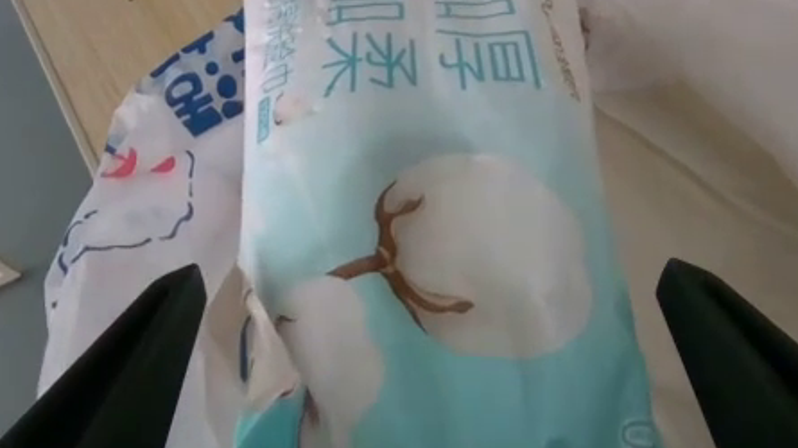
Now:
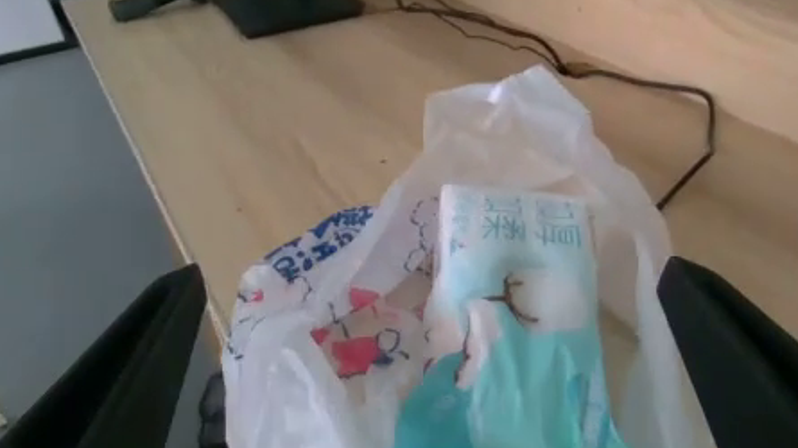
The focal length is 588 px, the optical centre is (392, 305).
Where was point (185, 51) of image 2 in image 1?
out of view
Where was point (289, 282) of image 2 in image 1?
[193, 130]
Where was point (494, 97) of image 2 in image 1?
out of view
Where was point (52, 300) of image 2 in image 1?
[35, 137]
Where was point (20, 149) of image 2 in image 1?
out of view
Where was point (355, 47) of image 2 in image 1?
out of view
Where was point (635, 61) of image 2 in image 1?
out of view
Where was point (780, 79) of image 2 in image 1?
out of view
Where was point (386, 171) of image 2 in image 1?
out of view
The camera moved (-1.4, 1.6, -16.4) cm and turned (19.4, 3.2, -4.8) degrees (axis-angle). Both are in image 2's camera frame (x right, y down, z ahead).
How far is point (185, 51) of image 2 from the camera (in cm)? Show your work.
Same point in image 1: out of view, so can't triangulate
Estimated depth ≈ 76.7 cm
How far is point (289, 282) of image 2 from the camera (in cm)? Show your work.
Same point in image 1: (193, 130)
Lens distortion: small
Without the rotation = (193, 130) rotated by (-19.4, -3.2, 4.8) degrees = (172, 316)
Parallax in x = 172 - 289 = -117 px
Pixels from centre = 172 - 392 = -220 px
Depth = (focal length * move right - pixels from centre * move ahead) / parallax = (588 * (-1.4) - (-220) * (-16.4)) / (-117) = (-823.2 - 3608) / (-117) = -4431.2 / (-117) = 37.9 cm
